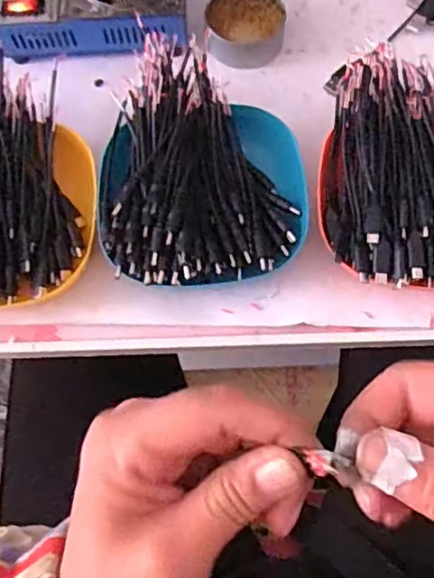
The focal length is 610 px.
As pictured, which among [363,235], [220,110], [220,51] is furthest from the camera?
[220,51]

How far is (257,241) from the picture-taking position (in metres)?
0.397

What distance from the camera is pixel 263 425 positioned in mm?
213

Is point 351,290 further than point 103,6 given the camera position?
No

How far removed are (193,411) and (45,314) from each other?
0.222 metres

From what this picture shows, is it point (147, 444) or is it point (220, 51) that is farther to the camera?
point (220, 51)

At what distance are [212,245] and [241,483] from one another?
0.189m

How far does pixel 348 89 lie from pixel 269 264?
13.9 centimetres

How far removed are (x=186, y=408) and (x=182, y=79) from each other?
0.281m

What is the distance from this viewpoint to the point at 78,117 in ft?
1.629

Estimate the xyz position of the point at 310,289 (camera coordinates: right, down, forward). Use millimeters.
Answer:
(63, 0, 410)

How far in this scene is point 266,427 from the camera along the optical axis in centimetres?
21.3

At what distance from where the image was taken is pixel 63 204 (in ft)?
1.389

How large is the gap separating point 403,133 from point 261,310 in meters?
0.153

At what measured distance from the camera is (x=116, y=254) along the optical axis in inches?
15.22

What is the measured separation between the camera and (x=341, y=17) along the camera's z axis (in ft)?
1.631

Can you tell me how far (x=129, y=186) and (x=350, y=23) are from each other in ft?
0.814

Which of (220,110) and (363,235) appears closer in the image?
(363,235)

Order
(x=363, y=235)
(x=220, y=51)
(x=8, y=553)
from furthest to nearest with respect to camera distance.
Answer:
(x=220, y=51) > (x=363, y=235) > (x=8, y=553)

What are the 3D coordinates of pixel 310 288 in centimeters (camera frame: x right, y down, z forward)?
(6.3, -0.1, 41.0)

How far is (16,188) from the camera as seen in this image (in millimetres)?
414

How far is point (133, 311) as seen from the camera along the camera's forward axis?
0.415 m

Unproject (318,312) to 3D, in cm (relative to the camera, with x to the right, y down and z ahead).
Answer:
(6.7, 1.5, 40.5)
